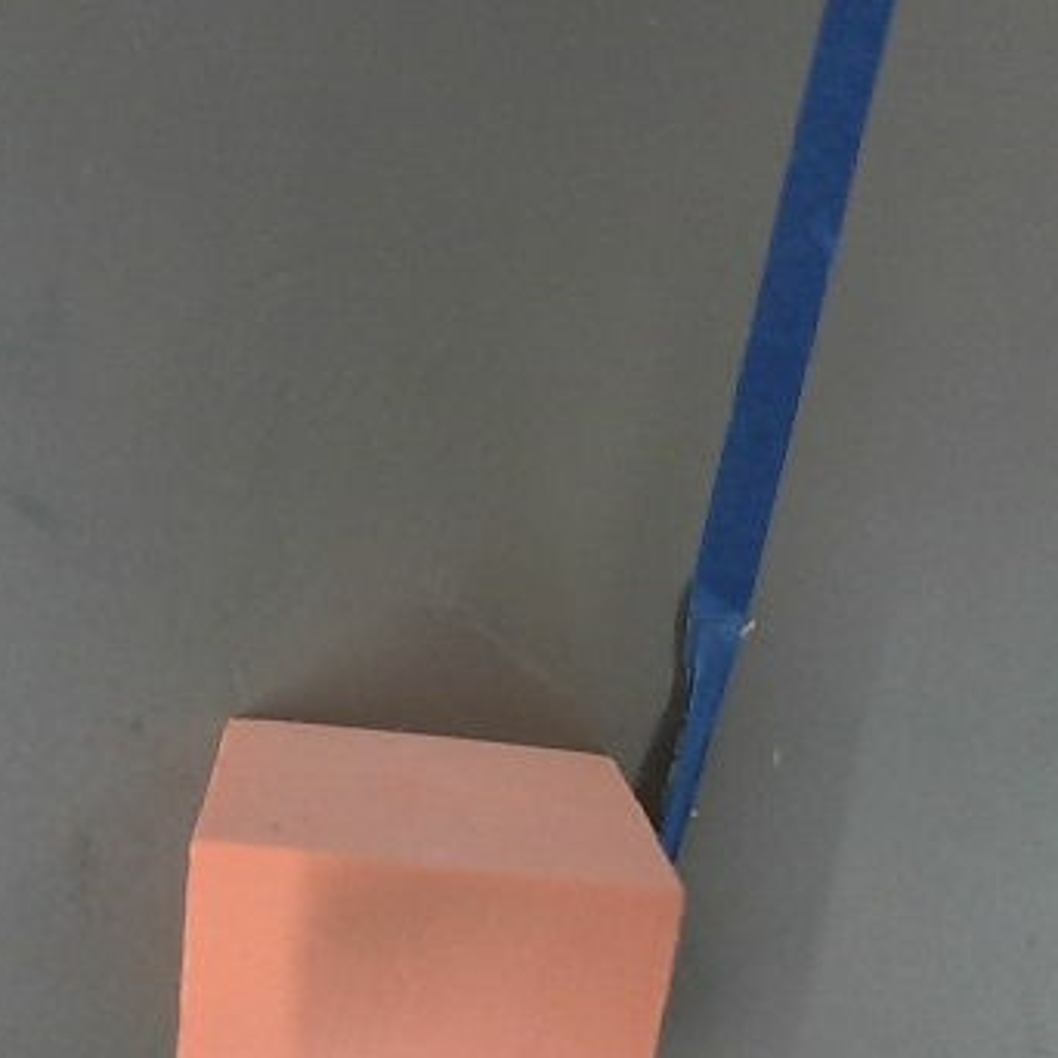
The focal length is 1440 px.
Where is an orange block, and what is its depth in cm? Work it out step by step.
Position in the image: (434, 923)
Endpoints: (184, 996), (655, 1041)
Span in the image = sqrt((655 - 184)^2 + (1041 - 996)^2) = 473 px
Actual span ≈ 5.8 cm
Depth = focal length * actual span / span in the image = 1440 * 5.8 / 473 = 17.7 cm
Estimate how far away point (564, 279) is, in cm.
21.4
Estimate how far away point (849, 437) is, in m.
0.219
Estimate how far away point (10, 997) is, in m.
0.238
